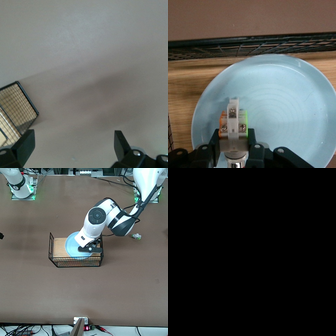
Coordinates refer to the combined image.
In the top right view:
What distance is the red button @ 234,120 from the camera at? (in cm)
13.1 cm
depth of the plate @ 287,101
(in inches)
7.0 in
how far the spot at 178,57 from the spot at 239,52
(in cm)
6.1 cm
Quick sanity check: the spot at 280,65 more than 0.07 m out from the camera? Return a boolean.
true
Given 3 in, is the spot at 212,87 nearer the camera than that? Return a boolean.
false
